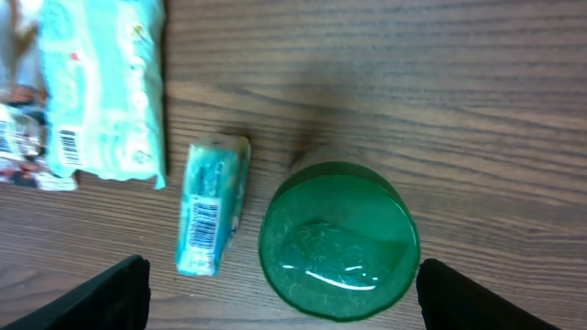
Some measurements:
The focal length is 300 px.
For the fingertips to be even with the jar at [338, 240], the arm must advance 24 mm.
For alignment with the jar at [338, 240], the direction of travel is right.
